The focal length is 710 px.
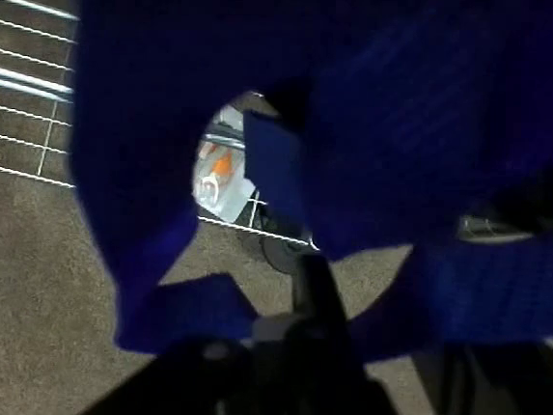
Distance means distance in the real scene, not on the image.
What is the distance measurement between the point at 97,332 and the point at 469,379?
0.905 metres

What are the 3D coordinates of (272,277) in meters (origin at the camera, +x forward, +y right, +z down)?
(1.041, -0.006, 0.104)

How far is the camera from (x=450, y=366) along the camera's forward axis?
14.2 cm

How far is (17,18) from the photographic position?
3.220ft

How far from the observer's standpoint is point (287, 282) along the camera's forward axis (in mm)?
1046

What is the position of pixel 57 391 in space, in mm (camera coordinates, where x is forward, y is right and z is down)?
(956, -303, 254)

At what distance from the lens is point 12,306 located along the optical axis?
3.153ft

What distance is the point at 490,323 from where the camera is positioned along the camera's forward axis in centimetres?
12.7

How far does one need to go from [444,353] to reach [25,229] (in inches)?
36.36

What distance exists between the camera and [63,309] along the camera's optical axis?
0.974 m

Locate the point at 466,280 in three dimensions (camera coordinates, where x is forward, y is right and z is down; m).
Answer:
(0.131, 0.035, 0.013)

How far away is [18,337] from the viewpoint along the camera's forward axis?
957mm

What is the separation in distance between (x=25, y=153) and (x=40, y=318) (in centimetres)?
23.1

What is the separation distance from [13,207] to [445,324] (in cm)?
93.6

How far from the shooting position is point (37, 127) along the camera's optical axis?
98.5cm

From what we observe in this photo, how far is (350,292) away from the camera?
1.057m
